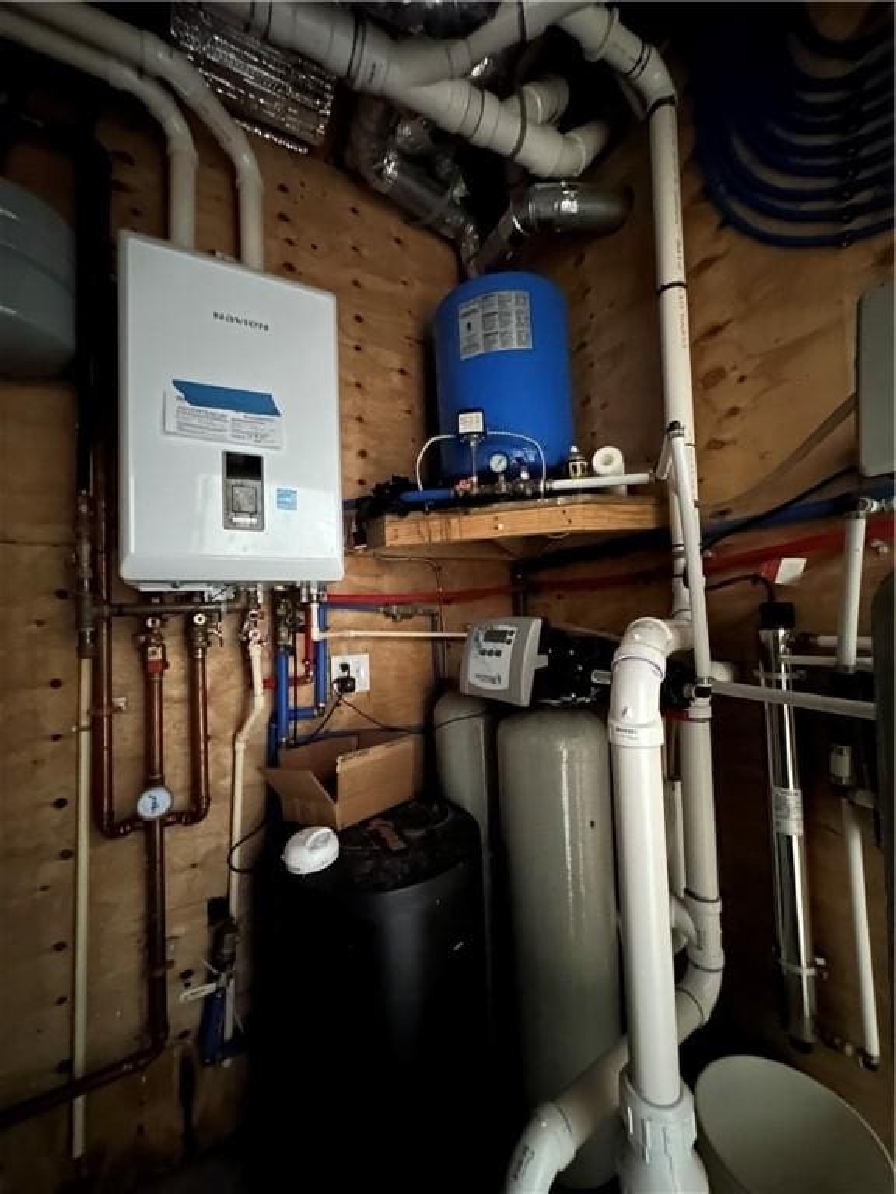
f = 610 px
Of the insulated duct pipe @ (551,218) and the copper pipe @ (103,675), the shallower in depth is the copper pipe.
For pixel (853,118) versus the white pvc pipe @ (668,233), closer to the camera is pixel (853,118).
The camera depth at the electrical wire @ (773,509) is 1.3 m.
The direct distance between the cardboard box @ (347,781) and the copper pipe @ (103,675) works out to 0.6 m.
From the lens, the cardboard box is about 1.3 m away.
From the lens, pixel (425,530) is about 1.4 m away.
Measured from the camera, pixel (206,300) is 1.2 m away.
The camera sees pixel (817,944) at a depth of 1.2 m.
